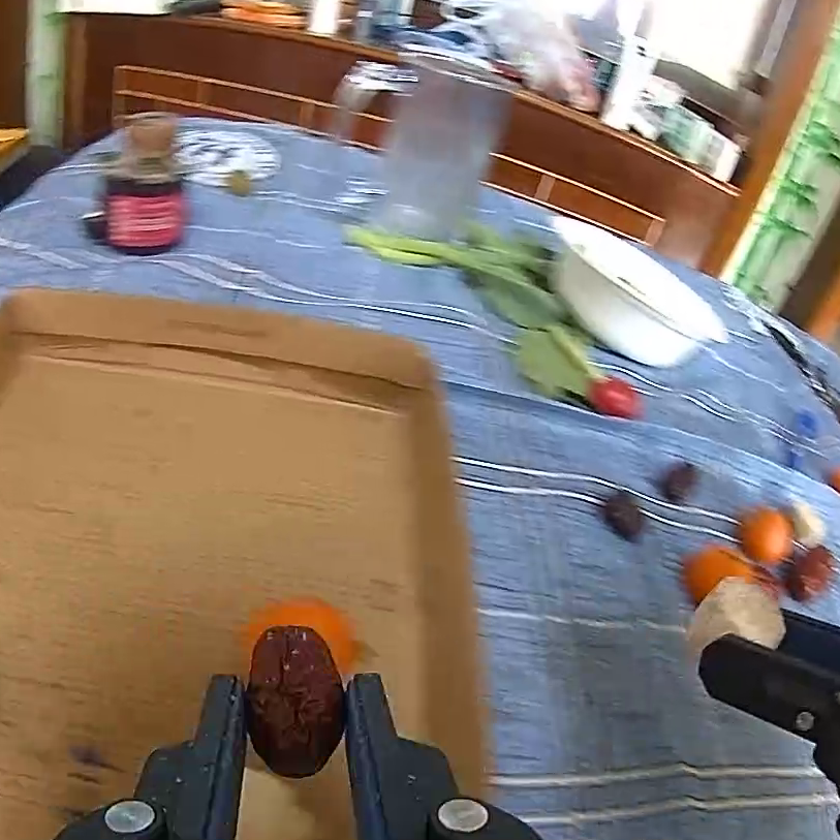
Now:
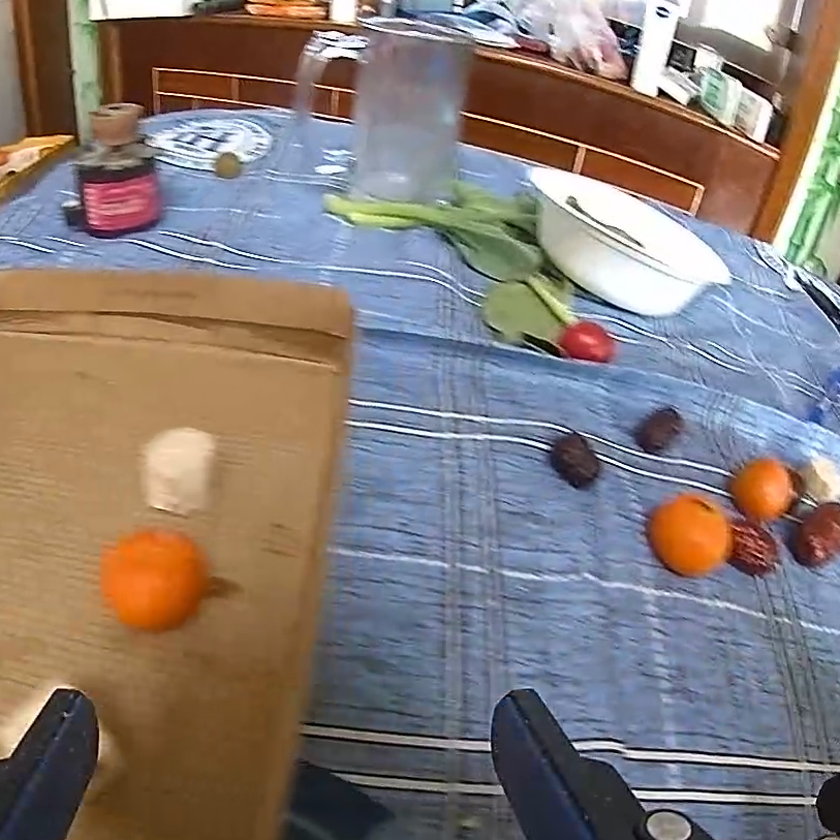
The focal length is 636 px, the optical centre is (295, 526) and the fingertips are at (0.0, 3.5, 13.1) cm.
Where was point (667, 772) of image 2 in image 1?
[722, 786]
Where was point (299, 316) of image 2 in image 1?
[373, 365]
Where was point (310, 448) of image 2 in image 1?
[409, 504]
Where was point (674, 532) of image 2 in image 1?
[711, 581]
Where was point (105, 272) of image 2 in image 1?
[165, 300]
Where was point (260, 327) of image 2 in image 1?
[332, 372]
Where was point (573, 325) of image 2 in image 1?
[601, 380]
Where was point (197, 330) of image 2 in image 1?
[258, 369]
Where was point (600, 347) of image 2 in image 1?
[627, 403]
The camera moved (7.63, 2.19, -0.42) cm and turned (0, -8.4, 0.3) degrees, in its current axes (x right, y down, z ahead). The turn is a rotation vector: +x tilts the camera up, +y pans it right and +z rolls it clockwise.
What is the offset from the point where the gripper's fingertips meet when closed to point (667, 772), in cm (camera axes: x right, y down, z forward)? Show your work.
In image 1: (722, 786)
Lens distortion: too large to triangulate
Depth: about 17.9 cm
Right of the camera: about 12.8 cm
Down from the camera: about 8.4 cm
Offset = (right, down, depth) - fingertips = (12.8, 8.4, 17.9) - (0.0, 3.5, 13.1) = (12.8, 4.9, 4.8) cm
Is that point where the fingertips would close? no
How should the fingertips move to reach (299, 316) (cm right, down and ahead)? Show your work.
In image 1: (373, 365)
Lens distortion: small
With the camera's turn undone = (373, 365) rotated by (0, 8.4, -0.3) degrees = (469, 360)
Disparity in x = 469 - 299 = 170 px
Pixels from centre = 469 - 295 = 174 px
Depth = (focal length * move right - pixels from centre * move ahead) / disparity = (636 * 7.63 - 174 * (-0.42)) / 170 = (4852.68 - (-73.08)) / 170 = 4925.76 / 170 = 29.0 cm
Right of the camera: about 0.1 cm
Down from the camera: about -9.9 cm
Offset = (right, down, depth) - fingertips = (0.1, -9.9, 29.0) - (0.0, 3.5, 13.1) = (0.1, -13.4, 15.9) cm
Is that point where the fingertips would close? no
